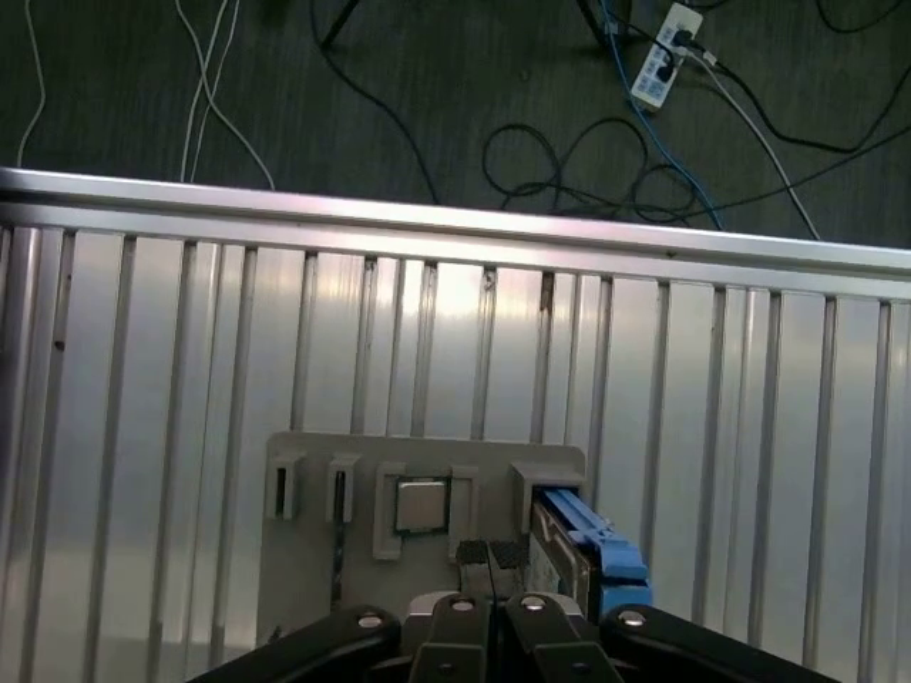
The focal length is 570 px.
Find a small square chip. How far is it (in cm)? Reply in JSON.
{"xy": [423, 503], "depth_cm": 35.8}
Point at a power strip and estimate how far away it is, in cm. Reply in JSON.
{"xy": [664, 57], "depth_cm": 123.8}
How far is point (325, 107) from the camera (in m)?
1.227
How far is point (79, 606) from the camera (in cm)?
36.3
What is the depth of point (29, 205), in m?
0.369
